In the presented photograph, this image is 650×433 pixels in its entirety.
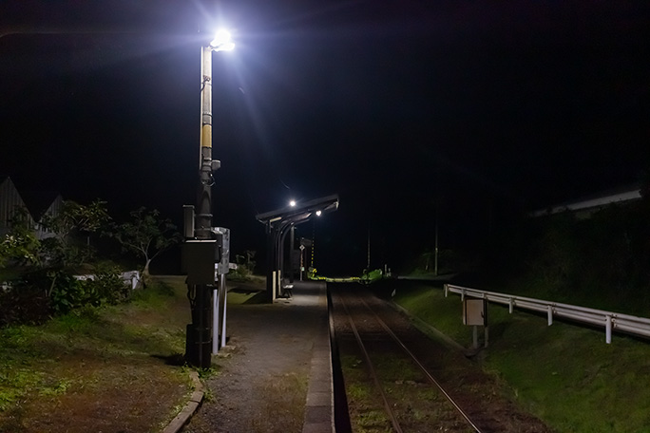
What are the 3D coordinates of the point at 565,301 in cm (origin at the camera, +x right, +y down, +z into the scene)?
(793, 280, 1731)

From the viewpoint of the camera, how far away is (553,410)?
27.7 ft

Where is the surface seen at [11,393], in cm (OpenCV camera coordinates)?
(-352, 199, 591)

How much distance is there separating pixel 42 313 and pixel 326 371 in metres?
6.19

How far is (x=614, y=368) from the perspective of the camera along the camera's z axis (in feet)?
28.5

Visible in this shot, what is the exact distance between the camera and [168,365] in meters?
8.39

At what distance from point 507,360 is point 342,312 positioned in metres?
12.6

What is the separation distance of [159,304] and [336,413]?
30.0 feet

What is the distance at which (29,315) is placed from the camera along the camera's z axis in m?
10.5

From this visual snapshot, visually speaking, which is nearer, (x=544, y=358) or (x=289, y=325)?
(x=544, y=358)

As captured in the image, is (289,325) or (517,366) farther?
(289,325)

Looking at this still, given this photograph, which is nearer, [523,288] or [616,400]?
[616,400]

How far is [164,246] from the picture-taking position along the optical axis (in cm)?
2694

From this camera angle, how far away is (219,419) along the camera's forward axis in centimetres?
614

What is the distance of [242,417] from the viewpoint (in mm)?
6285

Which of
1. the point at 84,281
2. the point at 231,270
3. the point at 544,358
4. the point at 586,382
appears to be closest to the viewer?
the point at 586,382

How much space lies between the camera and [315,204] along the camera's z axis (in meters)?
22.7

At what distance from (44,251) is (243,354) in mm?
9340

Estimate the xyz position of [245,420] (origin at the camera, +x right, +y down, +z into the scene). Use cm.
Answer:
(-93, 239, 618)

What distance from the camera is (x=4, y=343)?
332 inches

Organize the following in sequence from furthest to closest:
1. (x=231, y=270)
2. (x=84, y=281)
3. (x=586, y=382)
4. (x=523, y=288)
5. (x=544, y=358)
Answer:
1. (x=231, y=270)
2. (x=523, y=288)
3. (x=84, y=281)
4. (x=544, y=358)
5. (x=586, y=382)

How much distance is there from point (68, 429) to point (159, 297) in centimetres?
1276

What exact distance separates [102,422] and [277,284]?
752 inches
